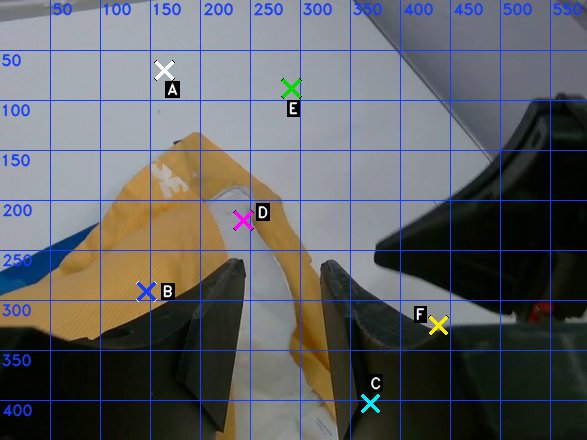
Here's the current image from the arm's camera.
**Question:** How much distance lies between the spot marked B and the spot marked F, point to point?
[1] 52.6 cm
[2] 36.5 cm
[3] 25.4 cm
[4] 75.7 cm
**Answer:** [2] 36.5 cm

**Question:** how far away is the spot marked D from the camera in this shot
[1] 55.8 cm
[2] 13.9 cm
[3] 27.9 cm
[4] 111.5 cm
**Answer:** [3] 27.9 cm

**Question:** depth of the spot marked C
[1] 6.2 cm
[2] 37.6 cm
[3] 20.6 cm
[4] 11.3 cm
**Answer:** [1] 6.2 cm

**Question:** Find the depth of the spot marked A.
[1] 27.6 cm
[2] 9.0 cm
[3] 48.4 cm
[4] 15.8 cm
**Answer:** [3] 48.4 cm

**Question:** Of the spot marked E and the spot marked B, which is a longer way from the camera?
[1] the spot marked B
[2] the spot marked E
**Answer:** [2] the spot marked E

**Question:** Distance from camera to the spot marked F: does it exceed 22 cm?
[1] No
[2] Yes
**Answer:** [2] Yes

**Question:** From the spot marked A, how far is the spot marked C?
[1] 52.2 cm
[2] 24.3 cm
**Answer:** [1] 52.2 cm

